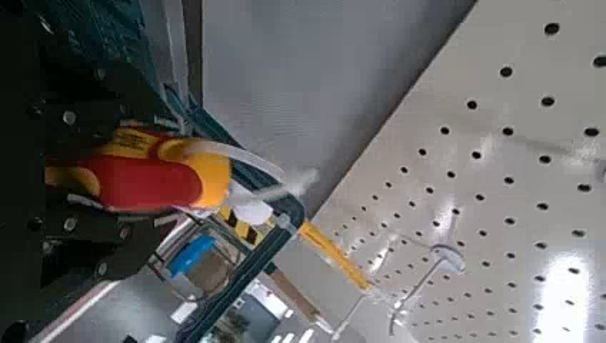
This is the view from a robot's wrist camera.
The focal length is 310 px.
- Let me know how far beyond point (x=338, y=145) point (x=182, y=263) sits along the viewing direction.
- ~1664mm.
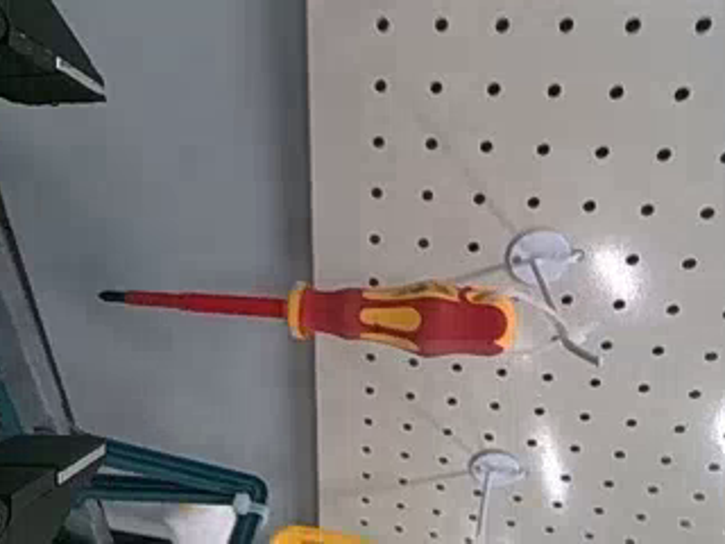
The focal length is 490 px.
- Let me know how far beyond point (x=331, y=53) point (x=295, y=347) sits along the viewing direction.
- ~127mm.
